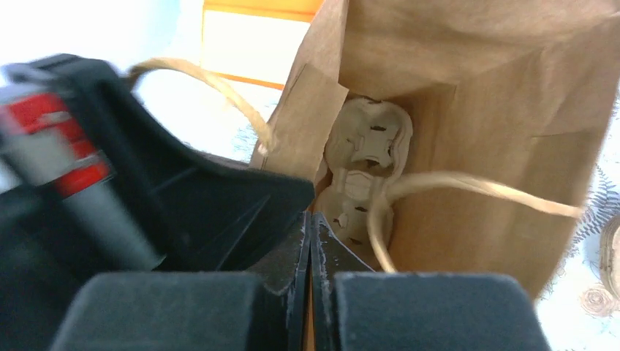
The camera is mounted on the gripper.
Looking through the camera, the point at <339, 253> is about 0.092 meters away.
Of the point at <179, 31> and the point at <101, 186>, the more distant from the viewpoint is the point at <179, 31>.
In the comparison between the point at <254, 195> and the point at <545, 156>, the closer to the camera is the point at <254, 195>.
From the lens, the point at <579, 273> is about 0.378 meters away.
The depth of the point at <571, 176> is 0.151 meters.
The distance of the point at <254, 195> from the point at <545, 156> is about 0.155 meters.
